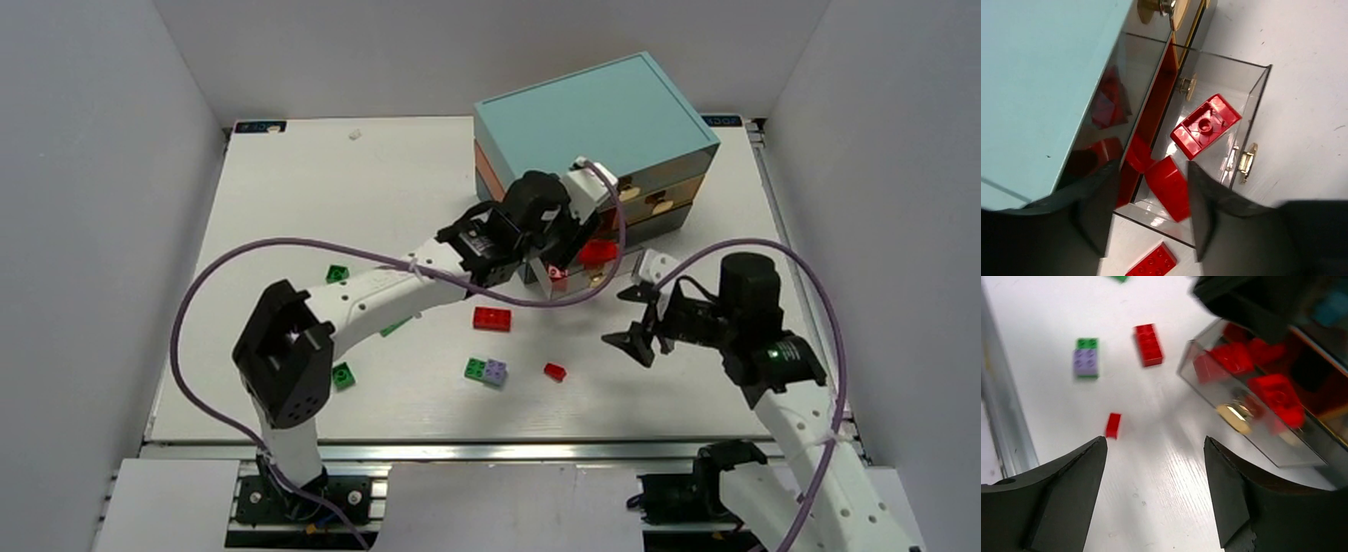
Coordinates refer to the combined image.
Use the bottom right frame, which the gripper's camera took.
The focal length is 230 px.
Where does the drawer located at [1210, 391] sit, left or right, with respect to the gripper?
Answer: Right.
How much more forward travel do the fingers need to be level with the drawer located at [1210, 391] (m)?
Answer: 0.094 m.
